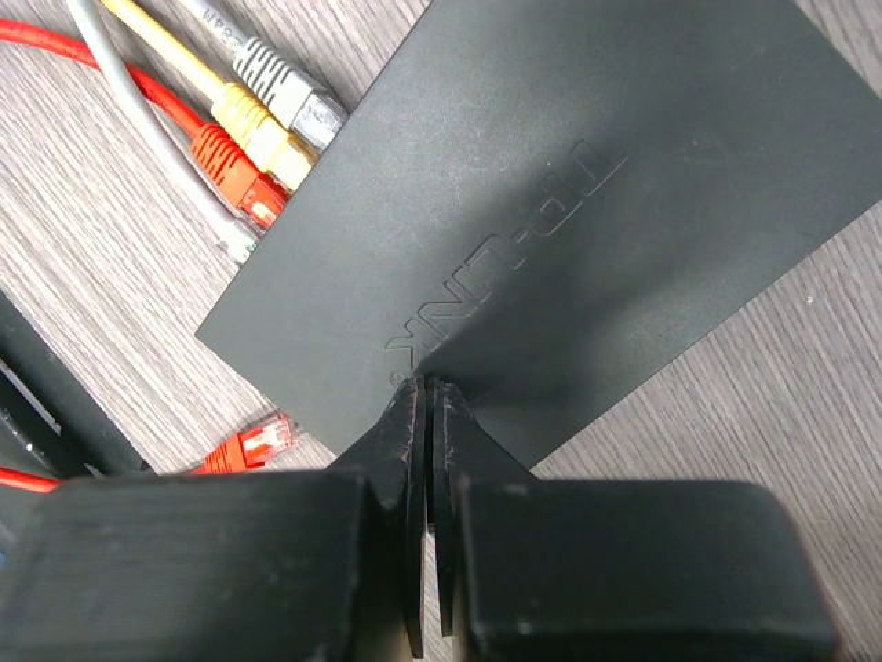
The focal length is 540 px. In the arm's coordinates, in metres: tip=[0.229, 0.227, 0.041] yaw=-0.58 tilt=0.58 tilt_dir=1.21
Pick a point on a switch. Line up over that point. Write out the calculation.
Switch: pixel (579, 193)
Spot straight below the gripper: (436, 387)
Gap right in the picture ~ 0.035 m
Gap up in the picture ~ 0.055 m
Picture right, in the arm's axes = (cos(yaw), sin(yaw)) = (cos(-0.58), sin(-0.58)) = (0.836, -0.548)
Picture up, in the arm's axes = (-sin(yaw), cos(yaw)) = (0.548, 0.836)
Move = gap right * picture right + gap up * picture up = 0.035 * (0.836, -0.548) + 0.055 * (0.548, 0.836) = (0.059, 0.027) m
Target = tip + move = (0.229, 0.227) + (0.059, 0.027) = (0.288, 0.254) m
Distance to move = sqrt(0.059**2 + 0.027**2) = 0.065 m
Lined up before the move (within 0.02 m)? 0.065 >= 0.02, so no
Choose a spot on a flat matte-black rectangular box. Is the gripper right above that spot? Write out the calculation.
Flat matte-black rectangular box: pixel (551, 206)
Spot straight below the gripper: (436, 387)
Gap right in the picture ~ 0.028 m
Gap up in the picture ~ 0.052 m
Picture right, in the arm's axes = (cos(yaw), sin(yaw)) = (cos(-0.58), sin(-0.58)) = (0.836, -0.548)
Picture up, in the arm's axes = (-sin(yaw), cos(yaw)) = (0.548, 0.836)
Move = gap right * picture right + gap up * picture up = 0.028 * (0.836, -0.548) + 0.052 * (0.548, 0.836) = (0.052, 0.028) m
Target = tip + move = (0.229, 0.227) + (0.052, 0.028) = (0.281, 0.255) m
Distance to move = sqrt(0.052**2 + 0.028**2) = 0.059 m
Lined up (within 0.02 m)? 0.059 >= 0.02, so no
